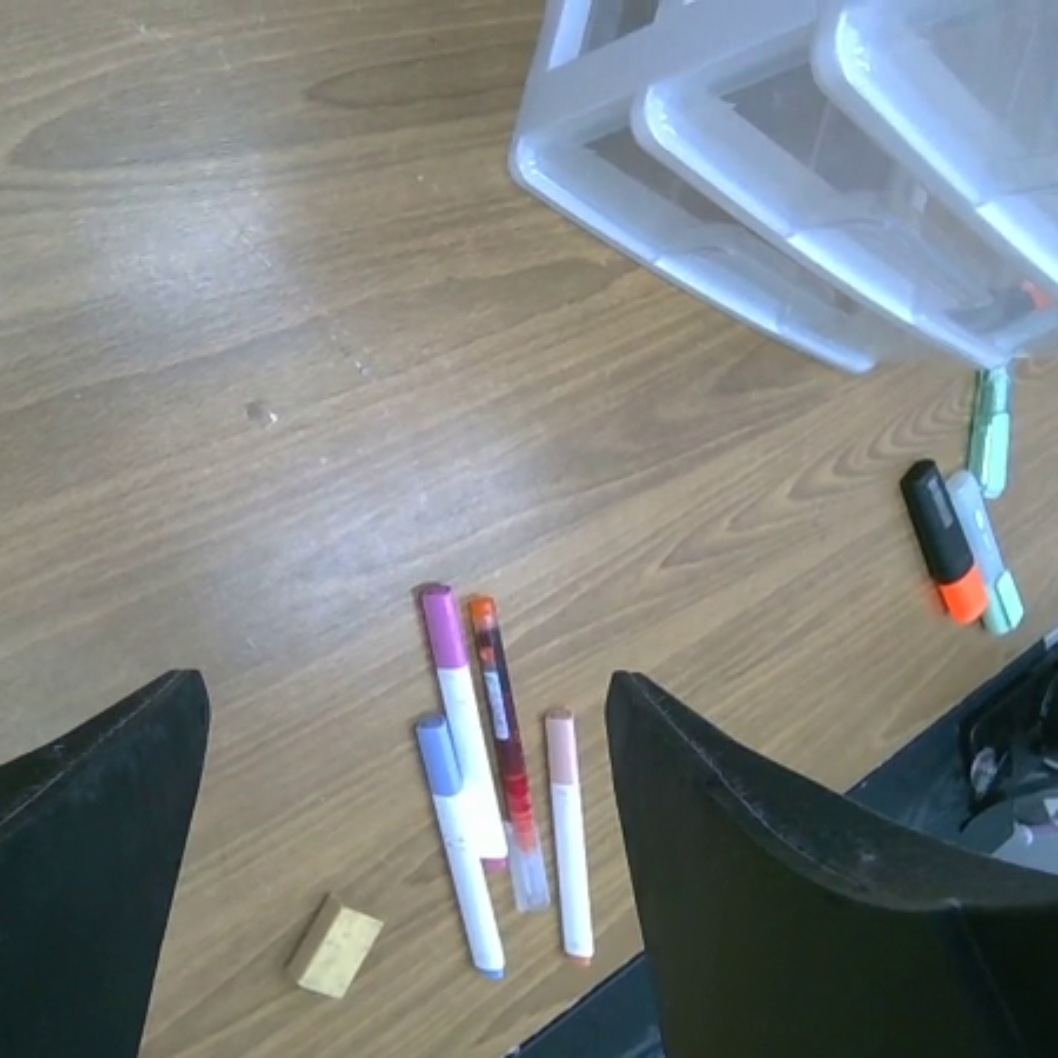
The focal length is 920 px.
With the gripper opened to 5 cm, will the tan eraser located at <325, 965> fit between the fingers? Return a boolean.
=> true
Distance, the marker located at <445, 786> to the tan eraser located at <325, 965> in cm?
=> 7.9 cm
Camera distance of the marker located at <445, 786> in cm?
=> 35.9 cm
